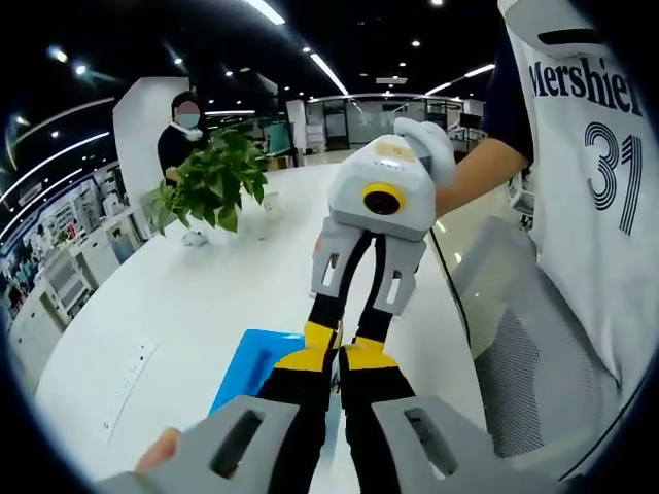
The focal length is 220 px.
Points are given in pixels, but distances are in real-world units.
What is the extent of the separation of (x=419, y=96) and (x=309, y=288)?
6713 mm

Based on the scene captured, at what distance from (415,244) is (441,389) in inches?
8.53

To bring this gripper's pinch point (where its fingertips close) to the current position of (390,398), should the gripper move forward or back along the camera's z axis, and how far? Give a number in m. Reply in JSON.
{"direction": "back", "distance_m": 0.058}

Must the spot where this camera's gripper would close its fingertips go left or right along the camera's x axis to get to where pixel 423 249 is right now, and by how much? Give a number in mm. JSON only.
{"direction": "right", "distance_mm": 68}

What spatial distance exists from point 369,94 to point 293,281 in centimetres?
653.6

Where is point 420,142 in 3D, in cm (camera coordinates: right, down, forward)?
(6.0, -7.5, 13.1)

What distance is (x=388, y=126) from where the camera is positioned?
544.5 cm

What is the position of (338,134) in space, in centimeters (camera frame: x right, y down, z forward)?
(11.9, -341.0, 585.8)

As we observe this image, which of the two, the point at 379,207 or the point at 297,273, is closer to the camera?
the point at 379,207

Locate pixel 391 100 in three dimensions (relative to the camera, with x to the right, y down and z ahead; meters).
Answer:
(1.649, -4.260, 5.040)

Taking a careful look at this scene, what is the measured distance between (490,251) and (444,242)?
1.902m

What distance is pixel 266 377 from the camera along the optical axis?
0.882ft

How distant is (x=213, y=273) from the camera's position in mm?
515

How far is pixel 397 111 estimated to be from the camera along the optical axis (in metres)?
5.179

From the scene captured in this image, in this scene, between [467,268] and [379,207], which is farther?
[467,268]

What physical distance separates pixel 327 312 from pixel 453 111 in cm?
696.9

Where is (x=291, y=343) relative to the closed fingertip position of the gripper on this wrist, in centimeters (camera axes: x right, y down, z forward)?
(-6.3, 7.4, 16.6)

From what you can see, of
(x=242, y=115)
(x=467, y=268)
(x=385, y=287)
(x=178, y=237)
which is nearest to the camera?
(x=385, y=287)

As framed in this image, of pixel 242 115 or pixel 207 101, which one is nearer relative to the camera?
pixel 207 101

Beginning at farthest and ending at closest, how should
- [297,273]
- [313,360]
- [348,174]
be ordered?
[297,273] > [348,174] > [313,360]

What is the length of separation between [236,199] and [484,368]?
700 mm

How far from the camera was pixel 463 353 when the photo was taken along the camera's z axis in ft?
0.859

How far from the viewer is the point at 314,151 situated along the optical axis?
20.379 feet

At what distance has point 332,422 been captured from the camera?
20.8cm

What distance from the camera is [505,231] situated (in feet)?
0.954

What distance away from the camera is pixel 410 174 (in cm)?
11.6

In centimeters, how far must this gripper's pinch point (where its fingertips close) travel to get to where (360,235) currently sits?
9.2
